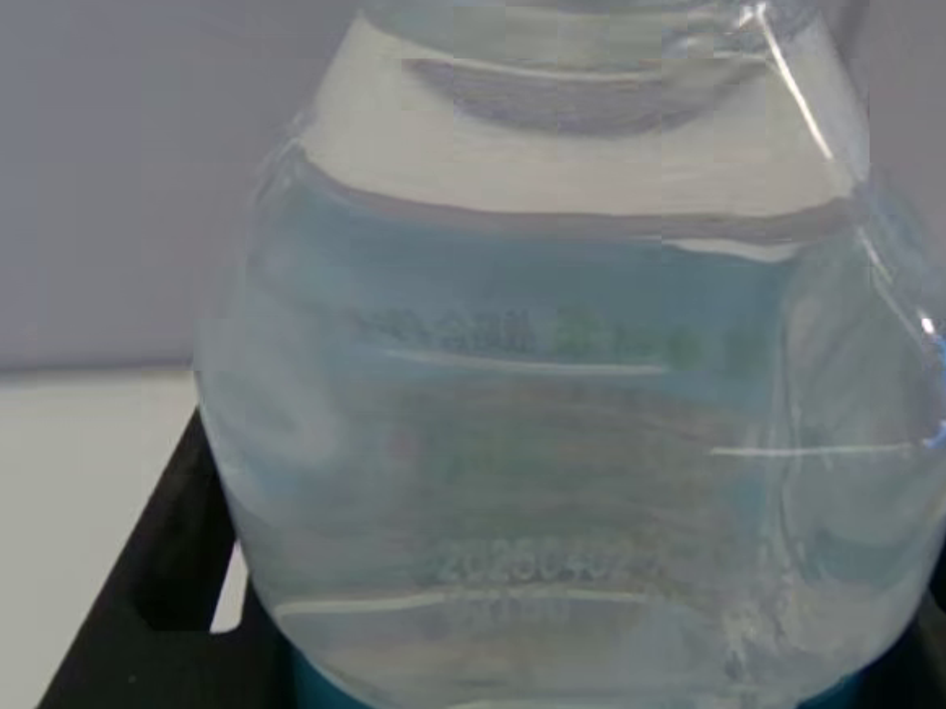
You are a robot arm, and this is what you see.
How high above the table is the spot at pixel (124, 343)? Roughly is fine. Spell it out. seventeen millimetres
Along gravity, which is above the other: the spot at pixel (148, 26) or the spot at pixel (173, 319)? the spot at pixel (148, 26)
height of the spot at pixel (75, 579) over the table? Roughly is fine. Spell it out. zero millimetres
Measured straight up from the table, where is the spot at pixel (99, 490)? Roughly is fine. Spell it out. zero millimetres
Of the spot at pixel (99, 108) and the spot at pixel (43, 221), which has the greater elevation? the spot at pixel (99, 108)
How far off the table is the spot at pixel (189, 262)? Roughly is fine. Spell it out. fifty-one millimetres
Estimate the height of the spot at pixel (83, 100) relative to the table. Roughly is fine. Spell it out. one hundred eleven millimetres
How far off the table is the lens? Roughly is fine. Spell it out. two hundred fifty-two millimetres
